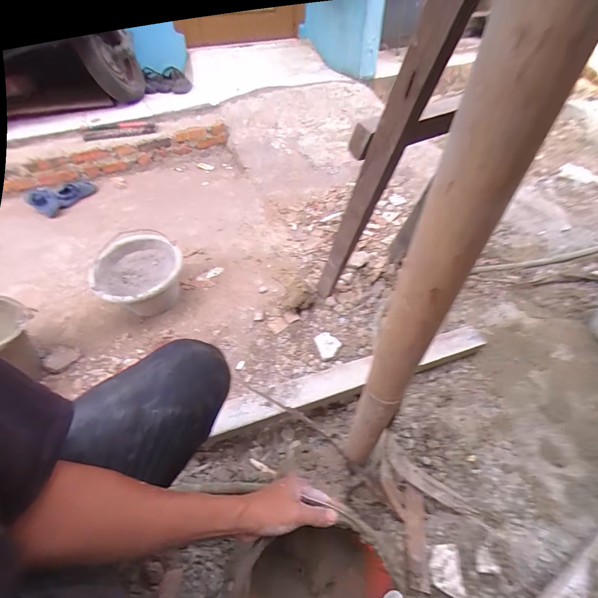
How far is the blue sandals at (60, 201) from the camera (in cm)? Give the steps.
Opposite edges: (25, 202), (97, 188)
True span: about 30.9 cm
Span in the image = sqrt((97 - 25)^2 + (202 - 188)^2) = 73 px
Focal length: about 340 px
Distance from the camera = focal length * true span / span in the image = 340 * 30.9 / 73 = 143.9 cm
